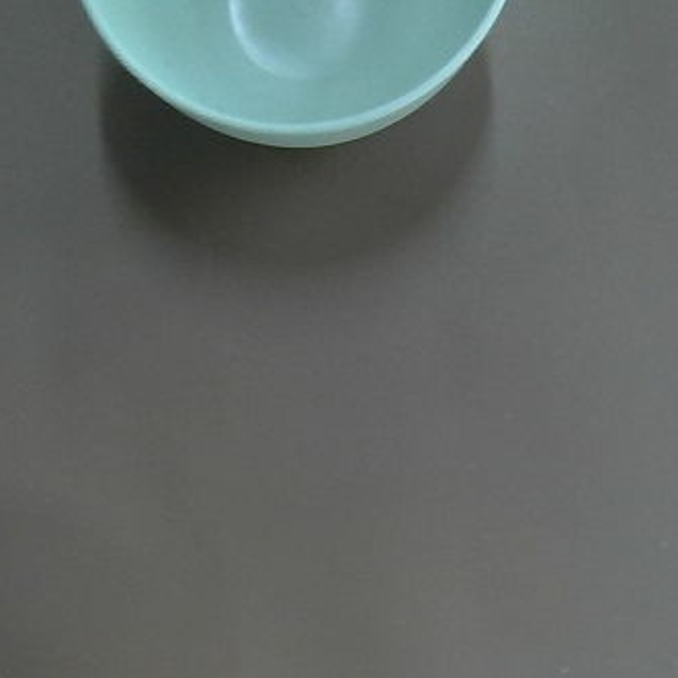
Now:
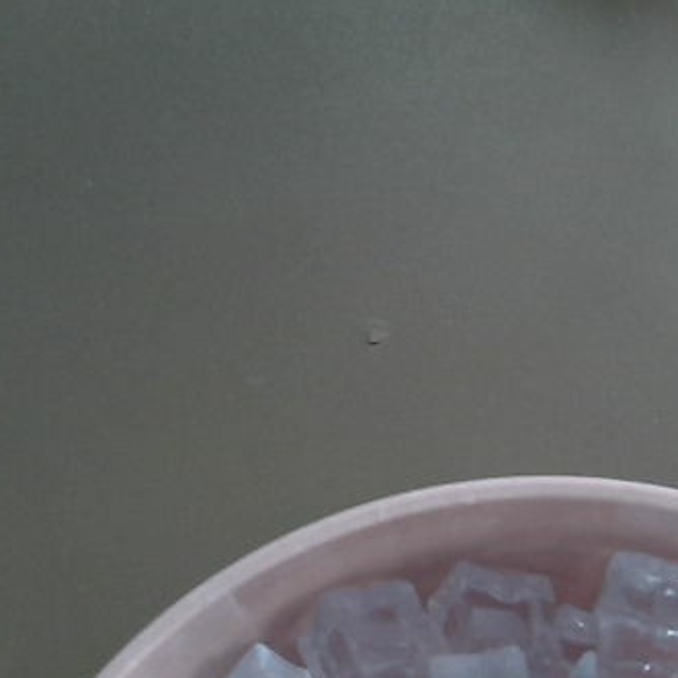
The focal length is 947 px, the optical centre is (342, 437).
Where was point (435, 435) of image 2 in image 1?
[8, 574]
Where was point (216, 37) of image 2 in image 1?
out of view
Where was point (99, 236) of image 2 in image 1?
out of view
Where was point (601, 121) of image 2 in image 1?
[169, 344]
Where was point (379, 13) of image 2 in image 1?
[13, 236]
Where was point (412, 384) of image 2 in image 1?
out of view
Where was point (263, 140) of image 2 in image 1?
out of view
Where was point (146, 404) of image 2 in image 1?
out of view
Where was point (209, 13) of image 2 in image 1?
out of view
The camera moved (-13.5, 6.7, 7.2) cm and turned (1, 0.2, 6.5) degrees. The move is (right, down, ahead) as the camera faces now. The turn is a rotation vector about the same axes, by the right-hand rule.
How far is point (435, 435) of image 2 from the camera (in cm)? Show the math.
Same point in image 1: (8, 574)
Lens distortion: small
With the camera's turn undone = (8, 574) rotated by (-1, -0.2, -6.5) degrees = (22, 628)
Shift in x = 22 - 435 = -413 px
Pixels from centre = 22 - 342 = -320 px
Depth = (focal length * move right - pixels from centre * move ahead) / shift = (947 * (-13.5) - (-320) * 7.2) / (-413) = (-12784.5 - (-2304)) / (-413) = -10480.5 / (-413) = 25.4 cm
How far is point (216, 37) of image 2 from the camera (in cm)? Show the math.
Same point in image 1: out of view, so can't triangulate
Depth ~ 26.6 cm
